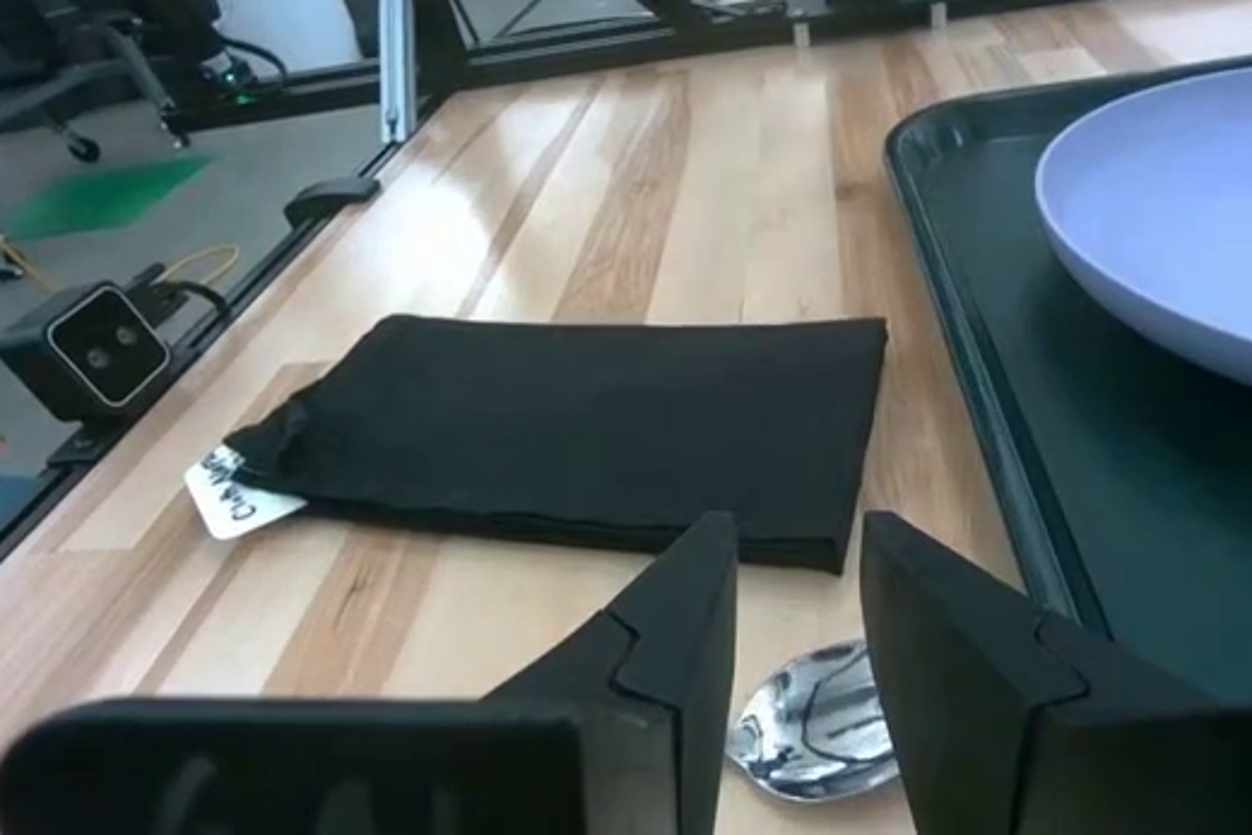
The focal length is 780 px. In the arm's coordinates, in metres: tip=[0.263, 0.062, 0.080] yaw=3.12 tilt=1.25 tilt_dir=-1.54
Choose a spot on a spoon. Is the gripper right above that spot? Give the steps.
Spoon: pixel (793, 715)
Going straight down, the gripper lands: below the picture
Offset right in the picture ≈ -0.006 m
Offset up in the picture ≈ 0.029 m
Picture right, in the arm's axes = (cos(yaw), sin(yaw)) = (cos(3.12), sin(3.12)) = (-1.000, 0.022)
Picture up, in the arm's axes = (-sin(yaw), cos(yaw)) = (-0.022, -1.000)
Move = offset right × picture right + offset up × picture up = -0.006 × (-1.000, 0.022) + 0.029 × (-0.022, -1.000) = (0.005, -0.029) m
New position = tip + move = (0.263, 0.062) + (0.005, -0.029) = (0.268, 0.033) m
Distance to move = √(0.005² + (-0.029)²) = 0.029 m
Lined up (within 0.02 m)? 0.029 ≥ 0.02, so no
